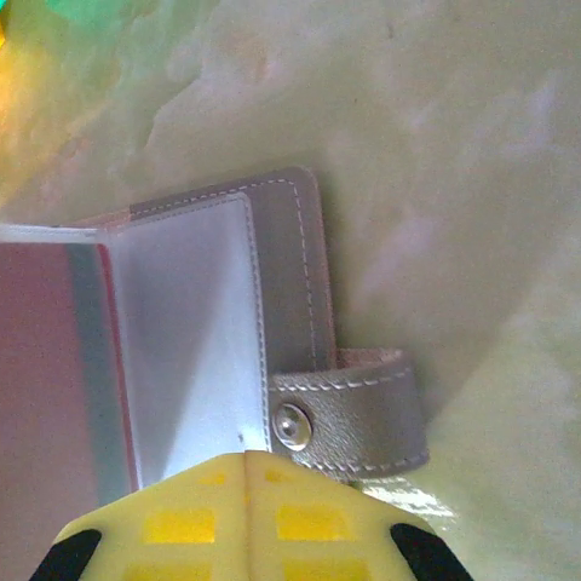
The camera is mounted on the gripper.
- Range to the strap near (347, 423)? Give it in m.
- 0.090 metres
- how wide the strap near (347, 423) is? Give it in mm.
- 30 millimetres
